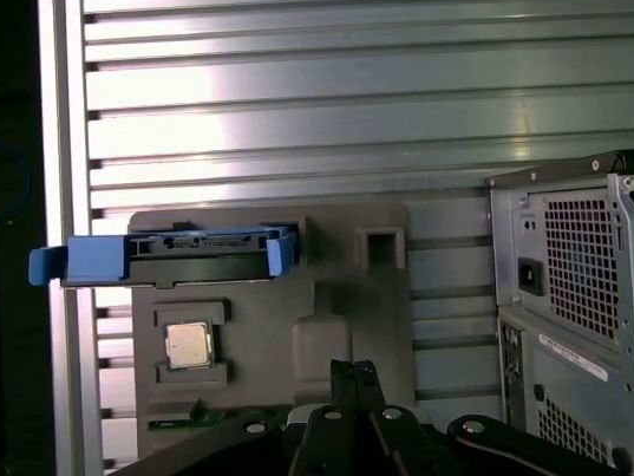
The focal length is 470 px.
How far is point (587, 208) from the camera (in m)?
0.258
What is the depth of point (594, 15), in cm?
38.1
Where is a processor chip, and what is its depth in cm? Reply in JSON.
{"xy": [188, 339], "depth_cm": 35.0}
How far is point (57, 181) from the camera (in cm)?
37.2
